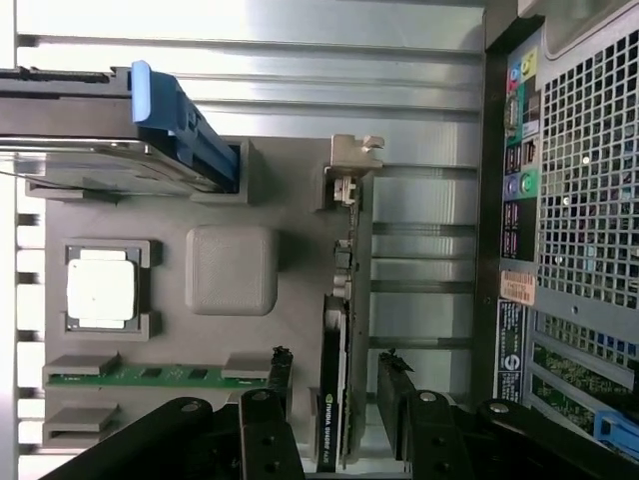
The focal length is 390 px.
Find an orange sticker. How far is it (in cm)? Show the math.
Pixel: (517, 285)
Edge pixels: (516, 301), (519, 272)
Size in the image = √((519 − 516)² + (301 − 272)²) = 29 px
Actual size ≈ 1.8 cm
Distance from the camera = focal length × actual size ÷ size in the image = 390 × 1.8 ÷ 29 = 24.2 cm
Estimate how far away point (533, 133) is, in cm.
22.4
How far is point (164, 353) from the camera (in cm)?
26.5
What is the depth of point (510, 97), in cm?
24.4
